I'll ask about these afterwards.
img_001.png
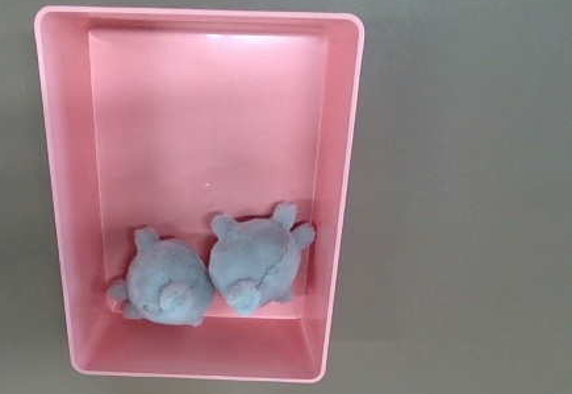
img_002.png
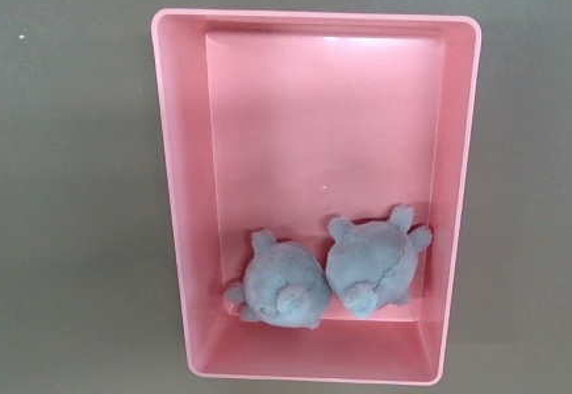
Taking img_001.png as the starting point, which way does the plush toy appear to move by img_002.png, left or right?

right

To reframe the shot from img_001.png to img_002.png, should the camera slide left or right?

left

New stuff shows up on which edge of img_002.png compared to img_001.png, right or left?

left

